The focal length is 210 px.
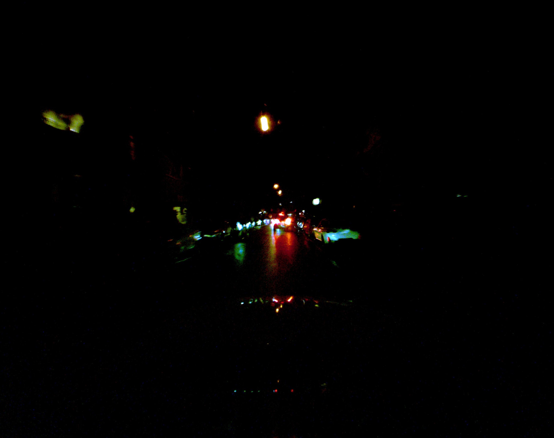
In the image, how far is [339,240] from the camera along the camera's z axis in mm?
10053

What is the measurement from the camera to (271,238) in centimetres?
1554

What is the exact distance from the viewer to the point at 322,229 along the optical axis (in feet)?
35.8

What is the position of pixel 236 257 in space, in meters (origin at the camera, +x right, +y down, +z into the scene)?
(-1.84, 1.62, 8.61)

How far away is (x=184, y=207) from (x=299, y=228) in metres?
11.2

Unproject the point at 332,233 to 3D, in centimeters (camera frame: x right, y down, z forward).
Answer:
(252, 77, 1008)

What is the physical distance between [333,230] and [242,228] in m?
7.86

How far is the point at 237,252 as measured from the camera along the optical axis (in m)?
10.0

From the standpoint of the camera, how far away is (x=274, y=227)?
2311cm

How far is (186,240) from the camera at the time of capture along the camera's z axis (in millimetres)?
9509

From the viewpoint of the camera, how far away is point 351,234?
10.0 metres

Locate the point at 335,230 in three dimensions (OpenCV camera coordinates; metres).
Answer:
(2.66, 0.62, 10.09)

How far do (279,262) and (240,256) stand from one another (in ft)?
7.36

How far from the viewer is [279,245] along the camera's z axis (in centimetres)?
1194

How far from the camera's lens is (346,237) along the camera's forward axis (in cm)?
998
